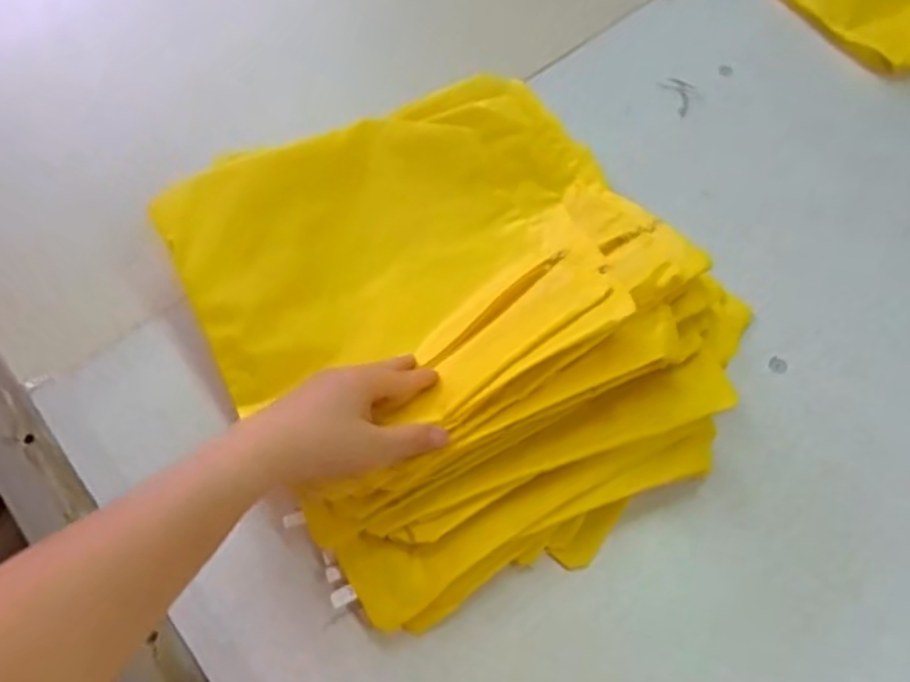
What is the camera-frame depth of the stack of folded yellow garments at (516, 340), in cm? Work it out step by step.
Edge pixels: (334, 131), (585, 565)
Physical span across the line of sight ≈ 36.8 cm
Span in pixels = √((585 − 334)² + (565 − 131)²) = 501 px
Focal length ≈ 770 px
Depth = focal length × physical span ÷ span in pixels = 770 × 36.8 ÷ 501 = 56.6 cm
